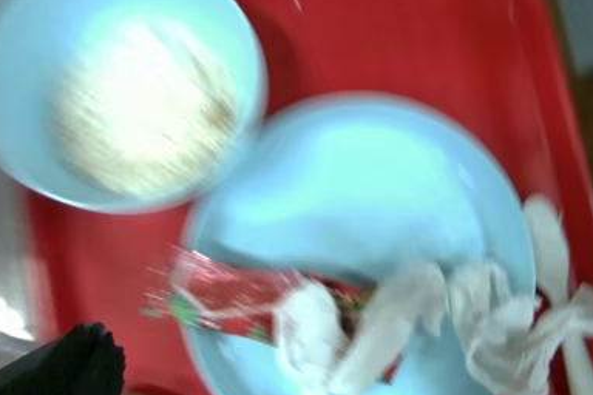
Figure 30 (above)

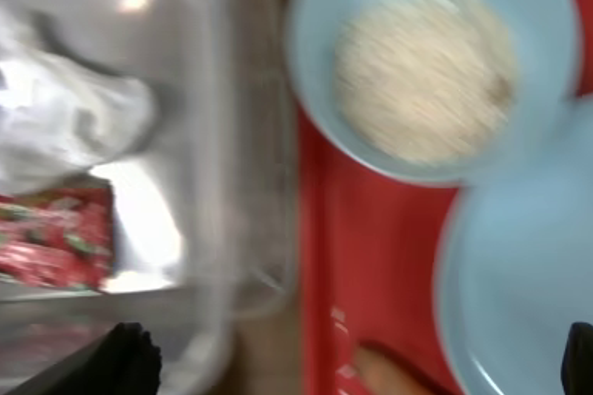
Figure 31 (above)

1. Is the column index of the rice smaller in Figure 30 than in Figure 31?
yes
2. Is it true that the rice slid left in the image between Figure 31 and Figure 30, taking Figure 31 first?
yes
